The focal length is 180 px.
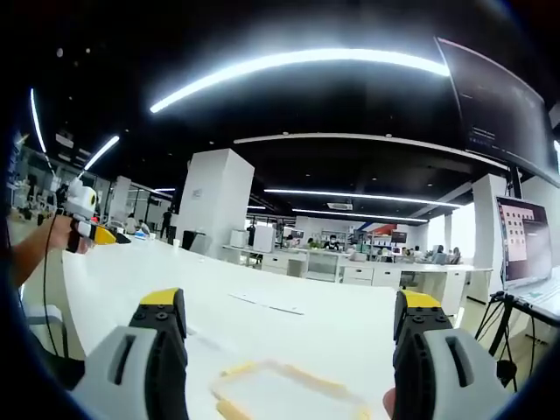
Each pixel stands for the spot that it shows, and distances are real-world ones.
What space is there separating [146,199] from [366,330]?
6988mm

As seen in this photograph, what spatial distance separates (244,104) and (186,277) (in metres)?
2.548

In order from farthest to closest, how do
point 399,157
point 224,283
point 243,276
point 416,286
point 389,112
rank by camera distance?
point 399,157, point 416,286, point 389,112, point 243,276, point 224,283

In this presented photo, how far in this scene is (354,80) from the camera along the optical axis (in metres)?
1.686

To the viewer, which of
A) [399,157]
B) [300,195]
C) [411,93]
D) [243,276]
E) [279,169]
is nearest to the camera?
[243,276]

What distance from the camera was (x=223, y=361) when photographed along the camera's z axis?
236mm

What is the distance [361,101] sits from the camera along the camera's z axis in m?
2.011

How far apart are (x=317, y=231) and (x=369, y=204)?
1.778m

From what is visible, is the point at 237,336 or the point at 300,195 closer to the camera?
the point at 237,336

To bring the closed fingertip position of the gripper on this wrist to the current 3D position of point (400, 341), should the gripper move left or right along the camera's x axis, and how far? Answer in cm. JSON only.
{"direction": "right", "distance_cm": 4.0}

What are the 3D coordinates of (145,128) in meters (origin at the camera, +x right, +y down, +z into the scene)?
(-3.066, -1.815, 2.720)

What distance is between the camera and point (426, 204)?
4.671 m

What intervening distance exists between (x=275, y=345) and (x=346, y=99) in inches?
102.50

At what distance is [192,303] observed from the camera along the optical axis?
465mm

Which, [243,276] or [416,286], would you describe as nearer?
[243,276]

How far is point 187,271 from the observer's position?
826 mm

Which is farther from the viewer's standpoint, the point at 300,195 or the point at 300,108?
the point at 300,195

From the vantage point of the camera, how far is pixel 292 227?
538.9 centimetres

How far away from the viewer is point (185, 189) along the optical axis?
3519mm

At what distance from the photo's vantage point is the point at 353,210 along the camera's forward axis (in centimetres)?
533.2

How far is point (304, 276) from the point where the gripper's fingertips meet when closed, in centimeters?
235.5

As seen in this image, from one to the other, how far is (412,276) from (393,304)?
2.830 metres

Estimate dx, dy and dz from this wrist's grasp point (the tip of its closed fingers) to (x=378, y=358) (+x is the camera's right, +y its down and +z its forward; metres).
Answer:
(0.179, 0.256, 0.142)

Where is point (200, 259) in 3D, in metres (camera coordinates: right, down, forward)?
(-0.676, 0.352, 1.263)

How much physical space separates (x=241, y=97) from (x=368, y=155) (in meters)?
2.465

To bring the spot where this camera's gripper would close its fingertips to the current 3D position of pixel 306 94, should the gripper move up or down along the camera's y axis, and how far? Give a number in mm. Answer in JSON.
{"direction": "up", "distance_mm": 1640}

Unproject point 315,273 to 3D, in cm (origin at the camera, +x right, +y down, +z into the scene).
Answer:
(33.9, 79.1, 232.8)
